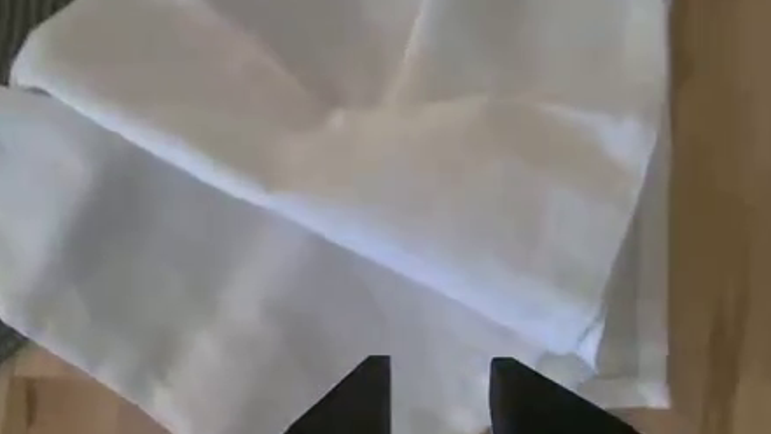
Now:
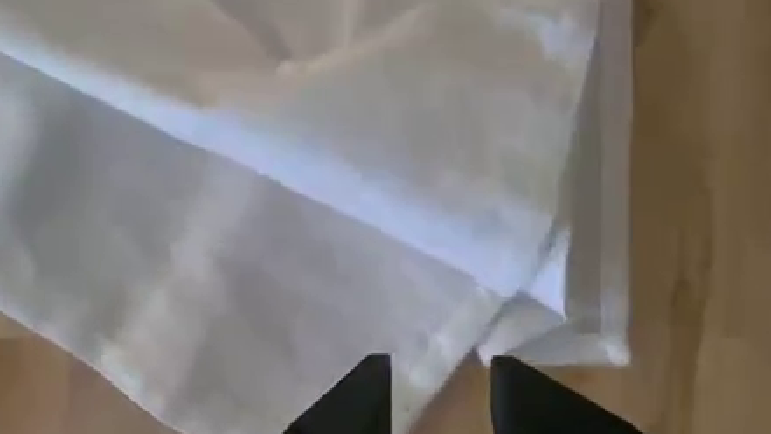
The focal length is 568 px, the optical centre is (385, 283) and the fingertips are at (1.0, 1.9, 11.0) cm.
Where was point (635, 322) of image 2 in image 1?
[673, 368]
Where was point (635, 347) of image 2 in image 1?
[673, 391]
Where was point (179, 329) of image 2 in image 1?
[228, 374]
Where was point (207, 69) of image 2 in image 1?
[265, 133]
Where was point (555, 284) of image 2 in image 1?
[594, 338]
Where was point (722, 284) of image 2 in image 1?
[758, 330]
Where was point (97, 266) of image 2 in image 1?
[149, 311]
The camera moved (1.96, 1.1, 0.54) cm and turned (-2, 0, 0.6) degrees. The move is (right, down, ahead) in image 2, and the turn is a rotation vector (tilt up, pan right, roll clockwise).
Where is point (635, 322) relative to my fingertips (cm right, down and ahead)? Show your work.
In image 1: (673, 368)
Lens distortion: small
With the camera's turn undone = (673, 368) rotated by (2, 0, -0.6) degrees = (672, 345)
Shift in x = 672 - 635 = 37 px
Pixels from centre = 672 - 385 = 287 px
Depth = (focal length · move right - pixels from centre · move ahead) / shift = (568 · 1.96 - 287 · 0.54) / 37 = (1113.28 - 154.98) / 37 = 958.3 / 37 = 25.9 cm
Right of the camera = (x - centre x) · depth / focal length = (635 - 385) · 25.9 / 568 = 11.4 cm
Down from the camera = (y - centre y) · depth / focal length = (322 - 283) · 25.9 / 568 = 1.8 cm
Offset = (right, down, depth) - fingertips = (11.4, 1.8, 25.9) - (1.0, 1.9, 11.0) = (10.4, -0.1, 14.9) cm
Would closing now pinch that exact spot? no
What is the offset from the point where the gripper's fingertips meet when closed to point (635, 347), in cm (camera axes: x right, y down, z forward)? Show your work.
In image 1: (673, 391)
Lens distortion: small
With the camera's turn undone = (673, 391) rotated by (2, 0, -0.6) degrees = (672, 368)
Shift in x = 672 - 635 = 37 px
Pixels from centre = 672 - 385 = 287 px
Depth = (focal length · move right - pixels from centre · move ahead) / shift = (568 · 1.96 - 287 · 0.54) / 37 = (1113.28 - 154.98) / 37 = 958.3 / 37 = 25.9 cm
Right of the camera = (x - centre x) · depth / focal length = (635 - 385) · 25.9 / 568 = 11.4 cm
Down from the camera = (y - centre y) · depth / focal length = (347 - 283) · 25.9 / 568 = 2.9 cm
Offset = (right, down, depth) - fingertips = (11.4, 2.9, 25.9) - (1.0, 1.9, 11.0) = (10.4, 1.0, 14.9) cm
Would closing now pinch that exact spot? no
